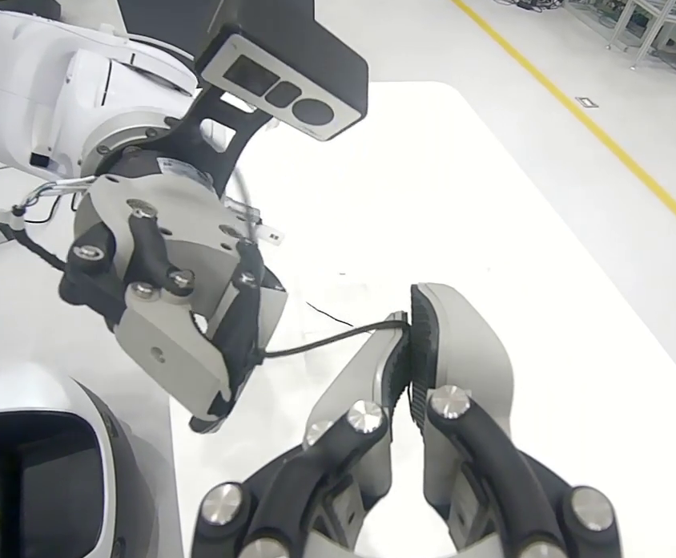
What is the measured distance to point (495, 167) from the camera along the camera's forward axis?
2.233 feet

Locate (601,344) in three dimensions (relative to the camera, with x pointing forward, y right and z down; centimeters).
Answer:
(45.4, 35.2, 8.4)

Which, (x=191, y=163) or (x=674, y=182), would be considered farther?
(x=674, y=182)

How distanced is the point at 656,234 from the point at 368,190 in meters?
1.86

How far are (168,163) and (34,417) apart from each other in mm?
750

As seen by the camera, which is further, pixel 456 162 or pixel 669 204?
pixel 669 204

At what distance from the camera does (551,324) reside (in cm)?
47.3

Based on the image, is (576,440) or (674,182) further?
(674,182)

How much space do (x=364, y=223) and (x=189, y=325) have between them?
1.491 feet

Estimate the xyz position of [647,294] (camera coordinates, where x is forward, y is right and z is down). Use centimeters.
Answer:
(143.8, 133.4, 5.5)

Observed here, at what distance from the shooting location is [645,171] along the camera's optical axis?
2.01m

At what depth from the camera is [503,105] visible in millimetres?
2386

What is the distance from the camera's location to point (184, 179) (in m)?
0.21

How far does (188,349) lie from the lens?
0.14 meters

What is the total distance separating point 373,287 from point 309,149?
312mm

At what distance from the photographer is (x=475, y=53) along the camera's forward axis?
284.9 centimetres

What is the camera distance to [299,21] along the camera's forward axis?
0.16m

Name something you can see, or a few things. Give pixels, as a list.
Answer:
- fine strand [325, 315]
